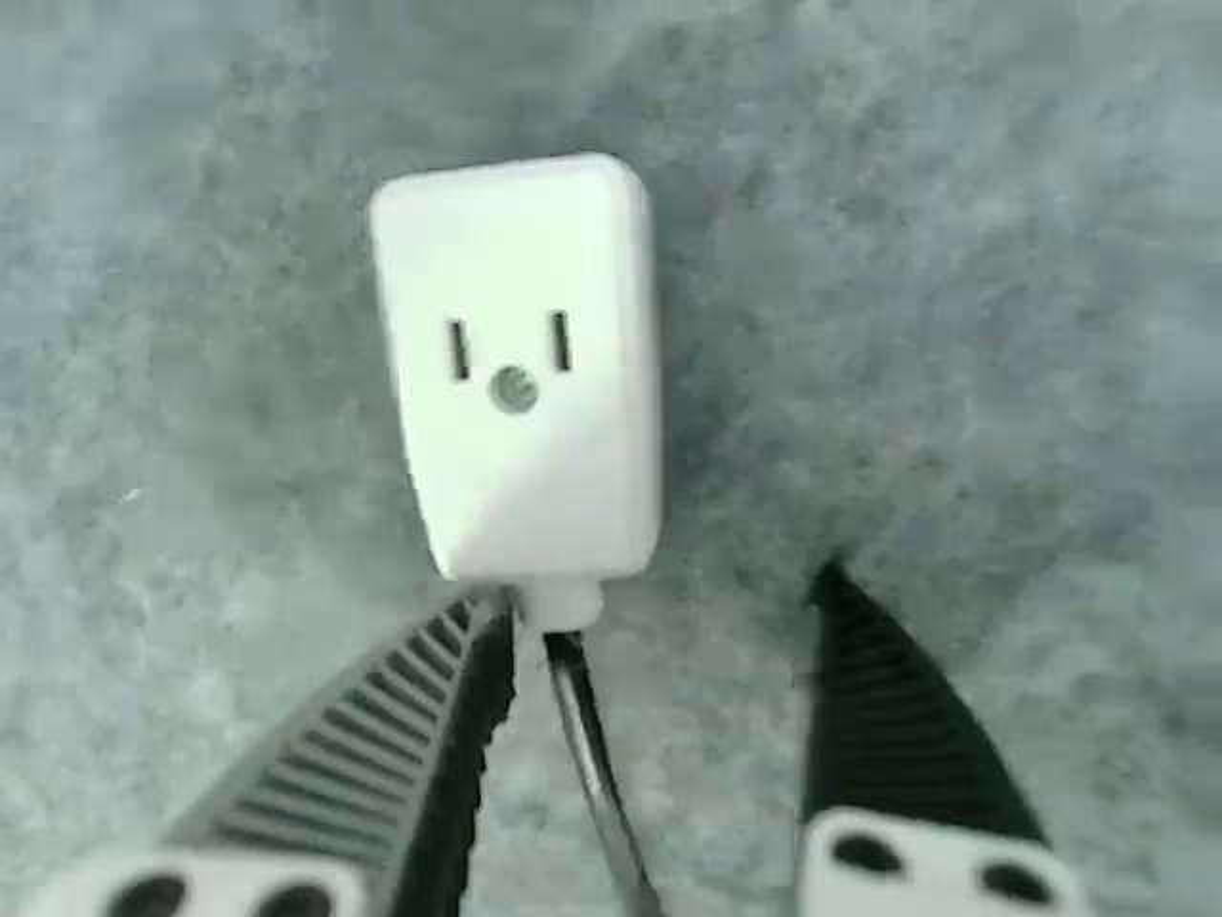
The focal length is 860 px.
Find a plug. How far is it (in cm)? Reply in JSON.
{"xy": [516, 266], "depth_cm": 9.4}
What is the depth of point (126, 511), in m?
0.125
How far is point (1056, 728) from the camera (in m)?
0.113
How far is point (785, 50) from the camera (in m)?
0.097
